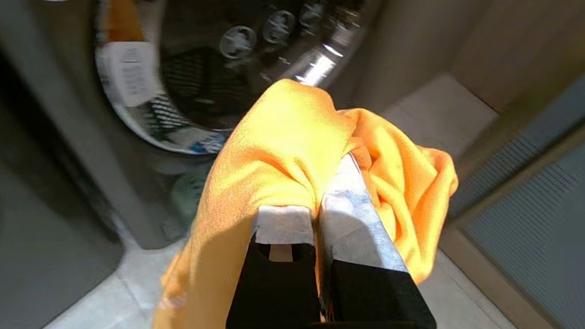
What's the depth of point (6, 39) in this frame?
0.335 m
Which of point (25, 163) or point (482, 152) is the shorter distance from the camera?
point (25, 163)
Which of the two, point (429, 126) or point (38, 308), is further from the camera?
point (429, 126)
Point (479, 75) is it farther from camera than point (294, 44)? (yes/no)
yes
